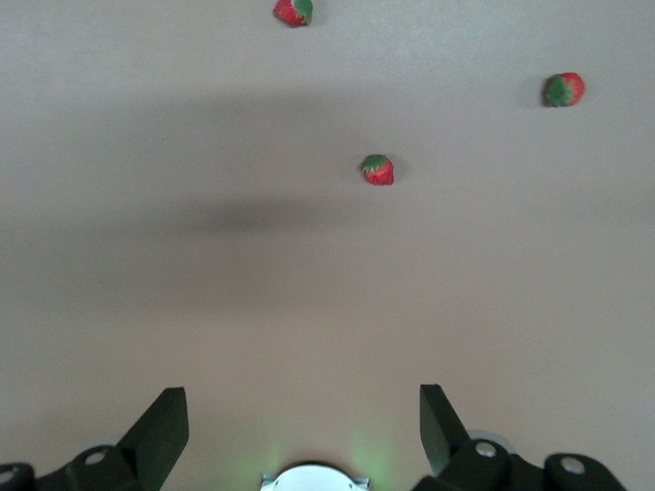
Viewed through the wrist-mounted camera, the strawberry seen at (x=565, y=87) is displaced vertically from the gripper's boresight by 0.19m up.
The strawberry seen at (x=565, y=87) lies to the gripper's right.
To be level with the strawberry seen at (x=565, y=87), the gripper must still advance 0.24m.
